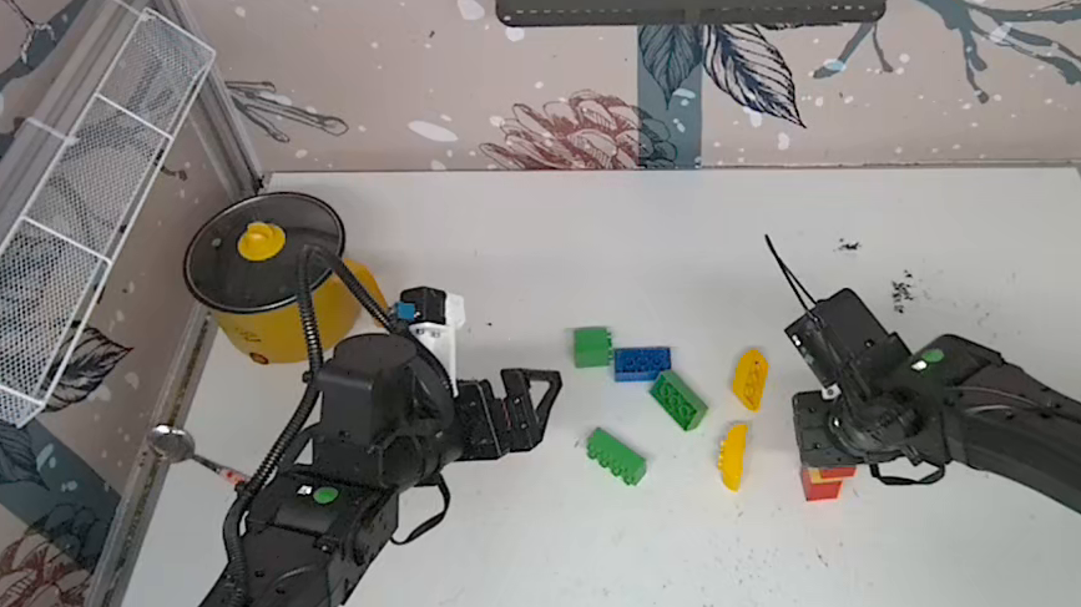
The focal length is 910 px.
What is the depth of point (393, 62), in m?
1.150
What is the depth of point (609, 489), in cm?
94.2
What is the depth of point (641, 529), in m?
0.918
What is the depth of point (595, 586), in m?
0.882
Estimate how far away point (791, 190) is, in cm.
125.1
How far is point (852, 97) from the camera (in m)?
1.200
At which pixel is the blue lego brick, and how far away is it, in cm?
(631, 364), 101.5 cm
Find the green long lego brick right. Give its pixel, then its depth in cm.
(680, 403), 97.9 cm
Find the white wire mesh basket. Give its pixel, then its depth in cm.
(155, 79), 108.1 cm
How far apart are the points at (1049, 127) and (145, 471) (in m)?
1.198
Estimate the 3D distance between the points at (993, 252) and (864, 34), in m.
0.323
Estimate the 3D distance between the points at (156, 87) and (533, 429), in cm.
68.9
